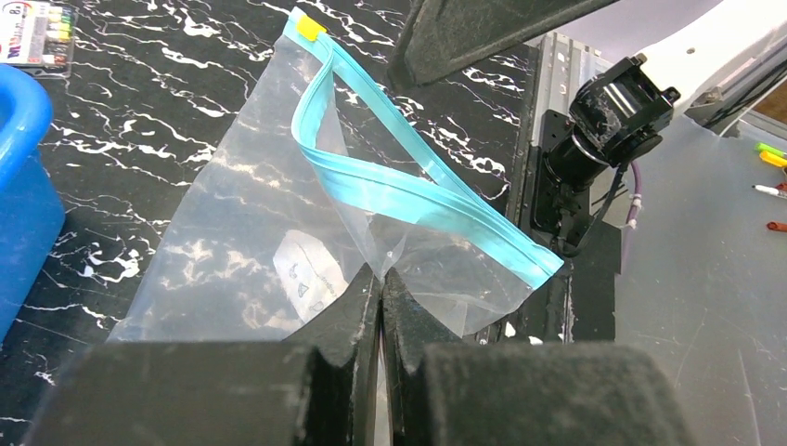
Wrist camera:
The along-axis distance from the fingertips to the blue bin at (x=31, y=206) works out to 102 mm.
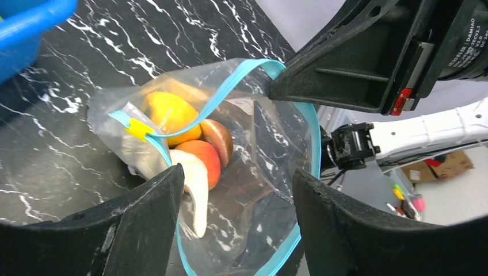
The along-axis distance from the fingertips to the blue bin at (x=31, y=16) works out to 130 mm.
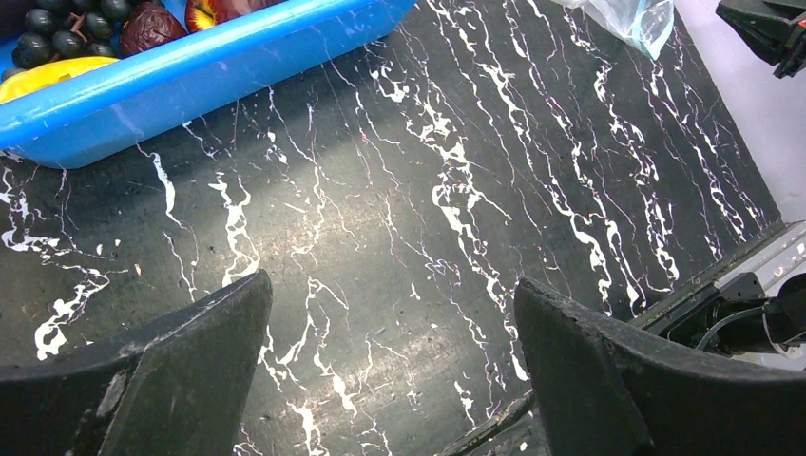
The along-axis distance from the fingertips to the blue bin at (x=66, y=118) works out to 83 mm.
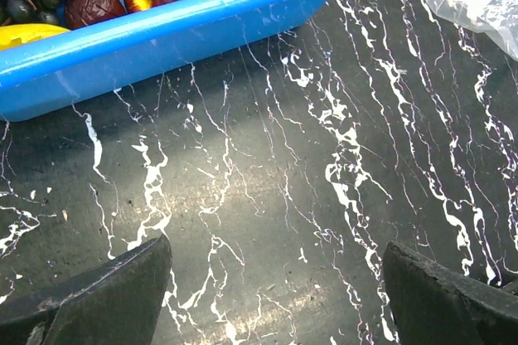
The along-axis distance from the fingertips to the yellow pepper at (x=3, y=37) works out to 168 mm.
